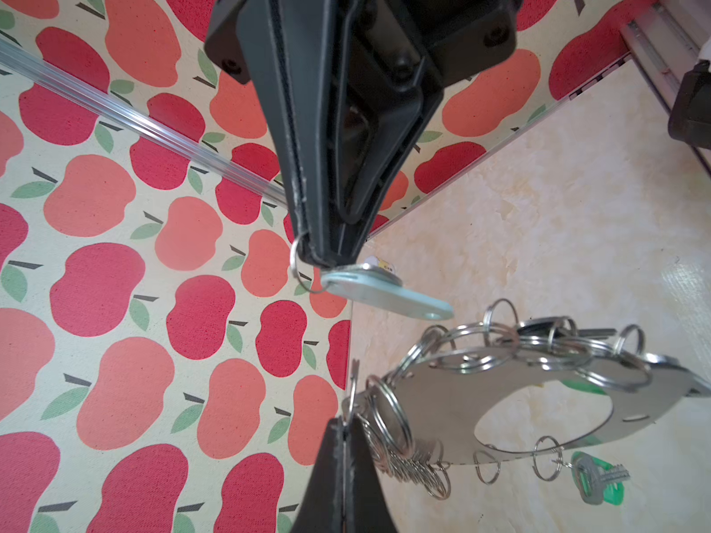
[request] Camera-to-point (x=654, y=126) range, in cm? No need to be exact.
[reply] 42 cm.
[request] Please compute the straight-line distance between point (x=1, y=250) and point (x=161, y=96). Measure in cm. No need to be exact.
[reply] I get 42 cm.
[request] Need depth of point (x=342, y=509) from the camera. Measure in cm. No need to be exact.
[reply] 7 cm, roughly.
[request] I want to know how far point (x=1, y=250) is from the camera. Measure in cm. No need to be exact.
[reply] Approximately 52 cm.
